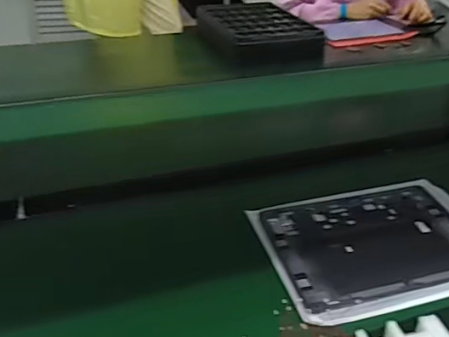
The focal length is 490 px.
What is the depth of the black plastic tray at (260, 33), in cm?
124.4
